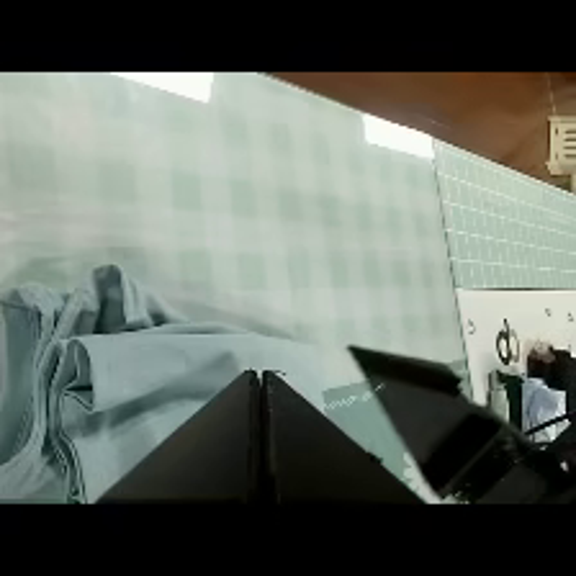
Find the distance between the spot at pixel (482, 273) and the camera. 105.2 centimetres, roughly.
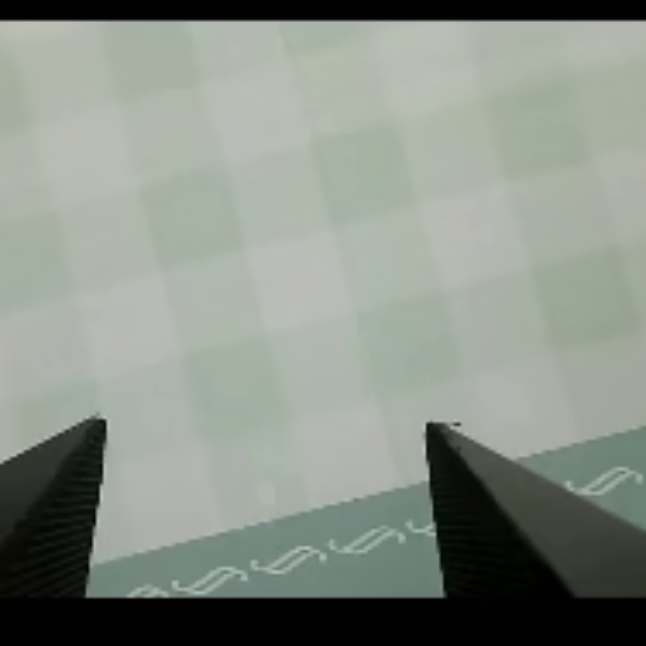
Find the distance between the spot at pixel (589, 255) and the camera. 36.2 centimetres, roughly.
